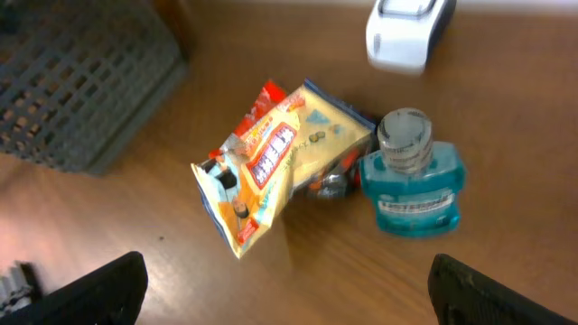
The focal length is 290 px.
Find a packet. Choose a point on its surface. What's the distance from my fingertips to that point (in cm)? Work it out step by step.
Where the fingertips would meet: pixel (285, 268), depth ≈ 9.5 cm
Packet: pixel (275, 153), depth ≈ 35.6 cm
Ahead = object depth − fingertip depth = 35.6 − 9.5 = 26.1 cm
Right of the fingertips ≈ -1.2 cm
Down from the fingertips ≈ -4.4 cm
Total distance = √(ahead² + right² + down²) = √(26.1² + (-1.2)² + (-4.4)²) = 26.5 cm
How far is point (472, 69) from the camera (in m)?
0.379
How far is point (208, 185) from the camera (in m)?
0.352
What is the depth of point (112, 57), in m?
0.522
